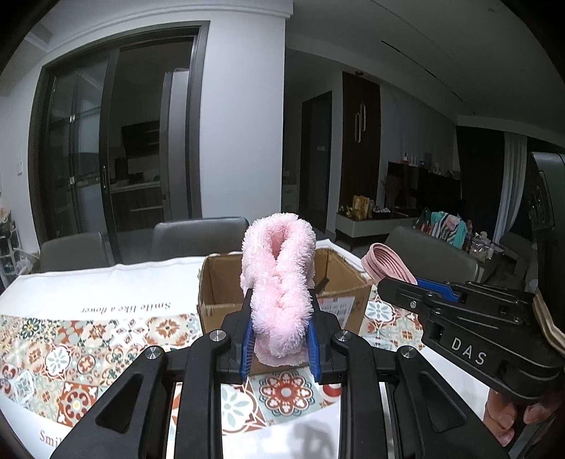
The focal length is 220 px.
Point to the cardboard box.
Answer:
(353, 286)

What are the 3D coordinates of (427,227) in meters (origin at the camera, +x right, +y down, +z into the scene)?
(1.016, -0.087, 1.246)

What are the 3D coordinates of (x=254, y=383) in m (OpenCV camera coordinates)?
(-0.039, 0.221, 0.281)

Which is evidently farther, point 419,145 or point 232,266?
point 419,145

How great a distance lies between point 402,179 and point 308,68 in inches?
81.87

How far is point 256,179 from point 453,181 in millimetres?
4086

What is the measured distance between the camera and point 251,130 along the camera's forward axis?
134.5 cm

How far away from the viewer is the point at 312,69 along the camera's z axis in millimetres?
2243

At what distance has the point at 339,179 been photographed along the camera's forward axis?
8.612 feet

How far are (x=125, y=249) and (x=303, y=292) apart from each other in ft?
10.217

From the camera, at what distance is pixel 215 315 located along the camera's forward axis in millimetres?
235

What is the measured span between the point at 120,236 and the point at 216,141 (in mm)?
2677

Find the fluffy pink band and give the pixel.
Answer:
[279,279]

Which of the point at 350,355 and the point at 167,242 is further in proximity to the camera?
the point at 167,242

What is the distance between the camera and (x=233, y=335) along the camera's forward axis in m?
0.079

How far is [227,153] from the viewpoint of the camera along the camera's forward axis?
1.348 meters

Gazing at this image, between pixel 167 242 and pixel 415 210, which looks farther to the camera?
pixel 415 210

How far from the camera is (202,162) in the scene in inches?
51.72

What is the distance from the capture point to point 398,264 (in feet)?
0.519
